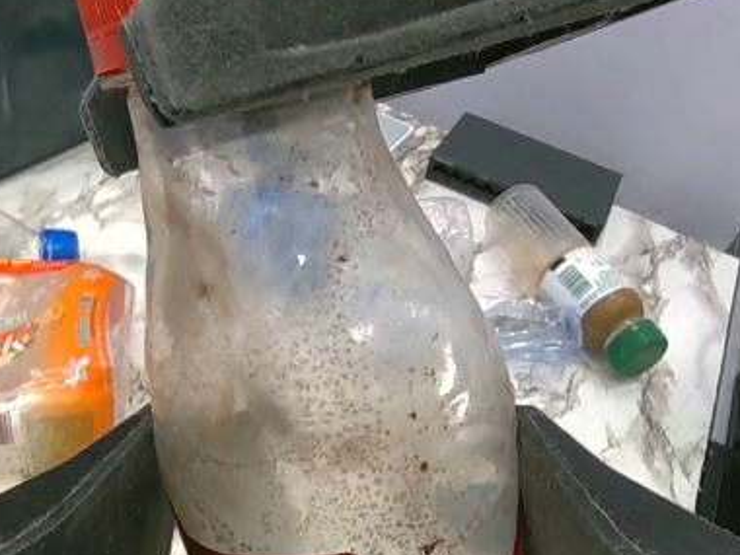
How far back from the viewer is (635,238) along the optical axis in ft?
2.211

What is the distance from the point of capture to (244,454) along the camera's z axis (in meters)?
0.105

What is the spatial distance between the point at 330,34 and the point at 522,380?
438mm

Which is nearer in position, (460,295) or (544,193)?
(460,295)

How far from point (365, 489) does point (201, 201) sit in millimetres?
45

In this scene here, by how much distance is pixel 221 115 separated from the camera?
0.101 m

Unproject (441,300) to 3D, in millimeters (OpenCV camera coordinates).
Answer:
(10, 4, 112)

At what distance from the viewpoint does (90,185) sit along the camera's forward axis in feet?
1.878

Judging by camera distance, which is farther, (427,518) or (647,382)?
(647,382)

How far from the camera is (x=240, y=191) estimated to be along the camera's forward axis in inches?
4.07

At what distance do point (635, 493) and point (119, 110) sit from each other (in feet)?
0.293

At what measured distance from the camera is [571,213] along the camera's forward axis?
2.103ft

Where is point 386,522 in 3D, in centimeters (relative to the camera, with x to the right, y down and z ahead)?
(0.2, 3.5, 10.6)

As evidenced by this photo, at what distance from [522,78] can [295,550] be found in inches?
27.07

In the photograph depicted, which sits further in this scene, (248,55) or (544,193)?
(544,193)

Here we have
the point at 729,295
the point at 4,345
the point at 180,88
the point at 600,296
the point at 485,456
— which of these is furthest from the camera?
the point at 729,295

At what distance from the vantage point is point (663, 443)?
49.1 cm

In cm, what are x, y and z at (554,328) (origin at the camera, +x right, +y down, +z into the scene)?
(12.8, 3.6, 52.9)

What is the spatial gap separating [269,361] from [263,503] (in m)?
0.020

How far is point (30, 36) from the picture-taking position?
0.501 meters

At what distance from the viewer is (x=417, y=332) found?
0.352 feet

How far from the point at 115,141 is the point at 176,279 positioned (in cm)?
2.4

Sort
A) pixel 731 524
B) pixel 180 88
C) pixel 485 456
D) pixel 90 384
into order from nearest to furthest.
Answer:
pixel 180 88, pixel 485 456, pixel 90 384, pixel 731 524
